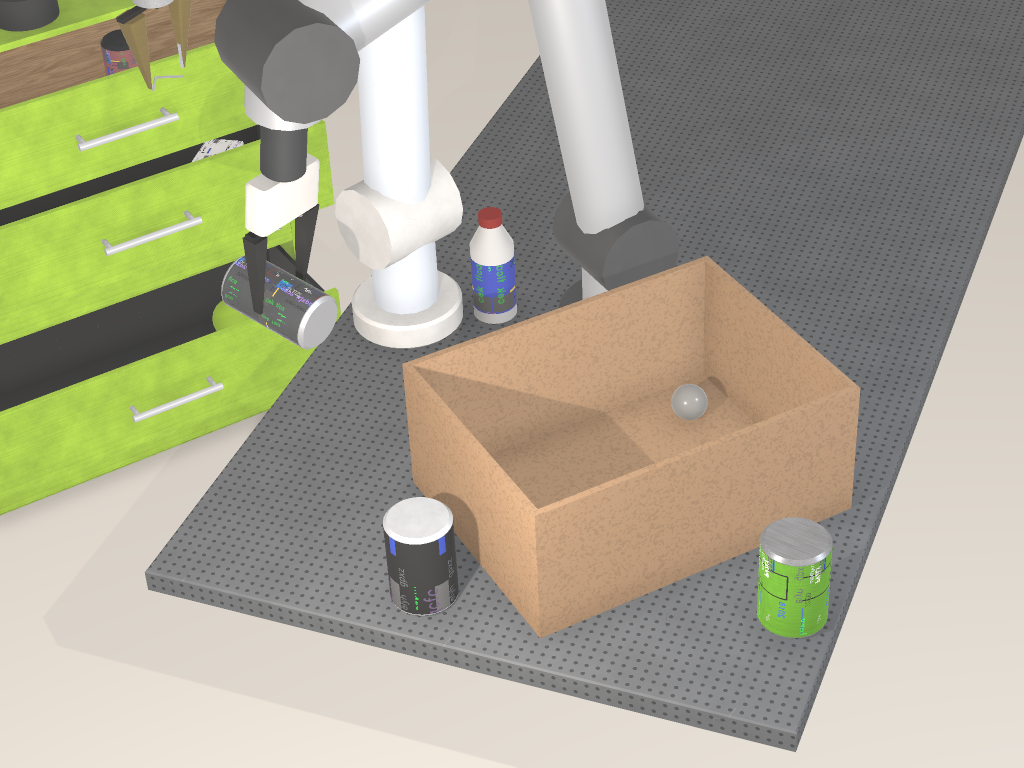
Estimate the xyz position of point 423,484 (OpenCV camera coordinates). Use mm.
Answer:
(-101, 115, 2353)

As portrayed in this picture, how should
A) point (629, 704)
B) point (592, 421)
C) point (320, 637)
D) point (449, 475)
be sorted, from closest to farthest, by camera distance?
point (629, 704)
point (449, 475)
point (592, 421)
point (320, 637)

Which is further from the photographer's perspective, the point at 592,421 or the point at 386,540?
the point at 592,421

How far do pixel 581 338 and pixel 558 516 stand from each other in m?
0.354

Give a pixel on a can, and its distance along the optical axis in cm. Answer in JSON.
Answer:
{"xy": [282, 304], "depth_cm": 228.1}

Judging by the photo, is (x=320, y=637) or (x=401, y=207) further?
(x=320, y=637)

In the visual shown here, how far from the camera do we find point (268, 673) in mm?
3131

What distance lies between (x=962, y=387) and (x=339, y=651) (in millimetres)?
1217

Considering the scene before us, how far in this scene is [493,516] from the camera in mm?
2177

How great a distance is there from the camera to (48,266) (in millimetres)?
3018

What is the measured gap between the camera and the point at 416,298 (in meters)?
2.578

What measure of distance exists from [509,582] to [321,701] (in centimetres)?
96.0

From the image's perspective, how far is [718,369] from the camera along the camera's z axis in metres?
2.476

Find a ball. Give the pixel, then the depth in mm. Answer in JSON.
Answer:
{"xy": [689, 401], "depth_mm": 2419}

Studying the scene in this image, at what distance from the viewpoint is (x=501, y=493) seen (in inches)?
83.94

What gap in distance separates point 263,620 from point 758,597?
125.4cm

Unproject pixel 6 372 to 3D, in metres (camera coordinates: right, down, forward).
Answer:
(-0.834, -0.019, 3.405)

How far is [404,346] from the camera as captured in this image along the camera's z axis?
8.476 feet

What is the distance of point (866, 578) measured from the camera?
3.241m
